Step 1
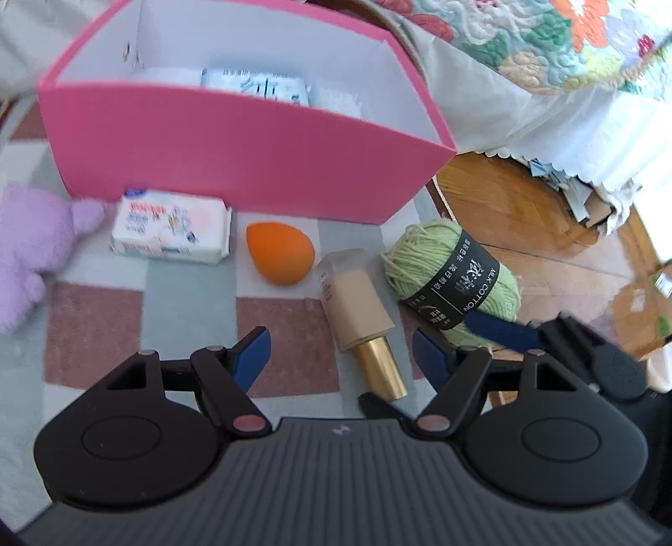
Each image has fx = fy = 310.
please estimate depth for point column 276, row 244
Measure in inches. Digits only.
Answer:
8.0
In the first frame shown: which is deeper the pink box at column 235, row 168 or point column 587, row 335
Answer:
pink box at column 235, row 168
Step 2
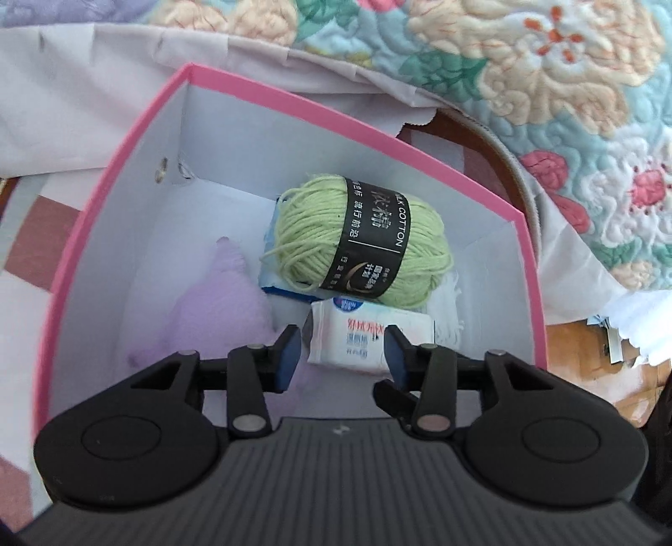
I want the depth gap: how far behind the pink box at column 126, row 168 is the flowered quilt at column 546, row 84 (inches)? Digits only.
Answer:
1.2
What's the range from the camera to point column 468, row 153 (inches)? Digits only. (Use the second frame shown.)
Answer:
10.6
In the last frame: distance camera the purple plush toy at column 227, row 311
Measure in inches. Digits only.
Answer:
7.0
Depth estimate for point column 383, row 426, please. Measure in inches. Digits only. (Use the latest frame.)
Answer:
2.4
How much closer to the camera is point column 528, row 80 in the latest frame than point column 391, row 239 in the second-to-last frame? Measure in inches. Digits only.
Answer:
5.4
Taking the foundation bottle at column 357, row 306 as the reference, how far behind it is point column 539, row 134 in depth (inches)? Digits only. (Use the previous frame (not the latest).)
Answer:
10.8
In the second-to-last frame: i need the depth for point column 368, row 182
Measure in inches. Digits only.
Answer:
9.1
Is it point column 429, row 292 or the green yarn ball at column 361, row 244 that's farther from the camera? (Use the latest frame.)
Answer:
point column 429, row 292
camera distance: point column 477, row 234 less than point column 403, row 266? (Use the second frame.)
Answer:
No.
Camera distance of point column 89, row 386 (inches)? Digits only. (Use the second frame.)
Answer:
4.4
